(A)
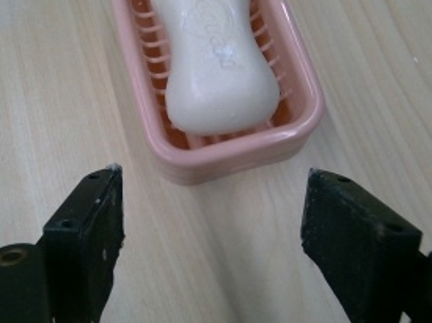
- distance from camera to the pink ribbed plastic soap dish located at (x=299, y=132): 15.7 cm
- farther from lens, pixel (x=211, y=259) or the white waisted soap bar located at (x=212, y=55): Pixel (x=211, y=259)
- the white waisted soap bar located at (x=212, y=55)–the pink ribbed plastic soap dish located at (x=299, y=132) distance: 5.1 cm
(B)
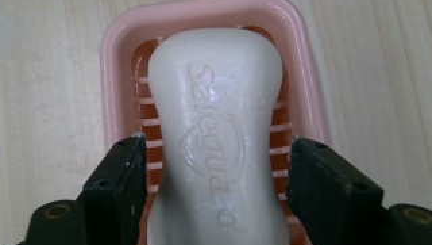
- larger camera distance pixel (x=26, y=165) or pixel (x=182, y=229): Pixel (x=26, y=165)
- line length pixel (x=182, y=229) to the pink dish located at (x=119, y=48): 7.5 cm
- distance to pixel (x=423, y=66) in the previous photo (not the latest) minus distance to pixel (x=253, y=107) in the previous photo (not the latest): 5.8 cm
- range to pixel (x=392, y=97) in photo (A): 20.1 cm
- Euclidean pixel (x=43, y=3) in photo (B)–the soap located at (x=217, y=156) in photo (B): 13.3 cm
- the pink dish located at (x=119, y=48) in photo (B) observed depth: 11.8 cm
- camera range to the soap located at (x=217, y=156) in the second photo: 9.8 cm
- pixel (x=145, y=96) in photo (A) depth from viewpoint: 15.9 cm
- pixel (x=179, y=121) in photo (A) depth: 15.0 cm
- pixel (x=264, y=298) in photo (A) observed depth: 17.1 cm
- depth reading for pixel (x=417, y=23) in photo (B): 15.7 cm
